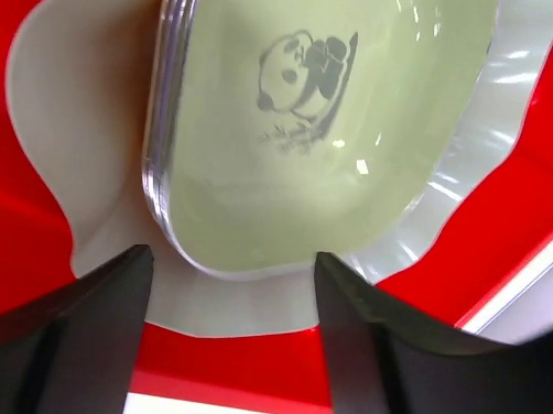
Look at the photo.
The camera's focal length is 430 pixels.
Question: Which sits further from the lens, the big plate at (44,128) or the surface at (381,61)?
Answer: surface at (381,61)

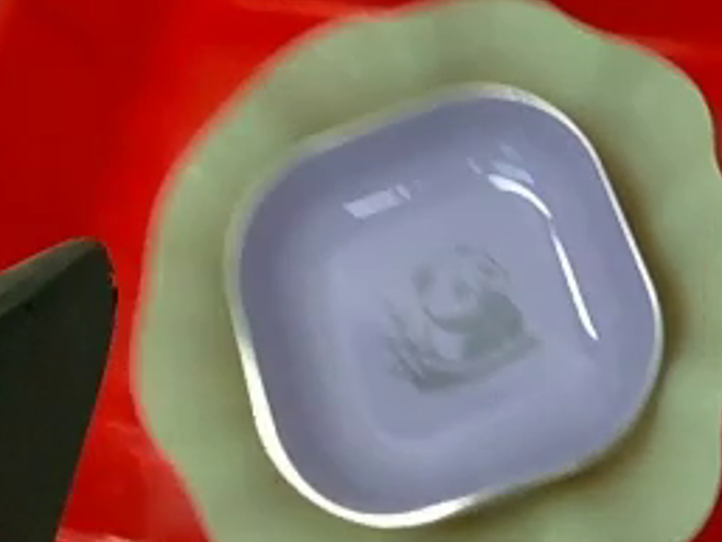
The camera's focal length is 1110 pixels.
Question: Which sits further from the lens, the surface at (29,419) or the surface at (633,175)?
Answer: surface at (633,175)

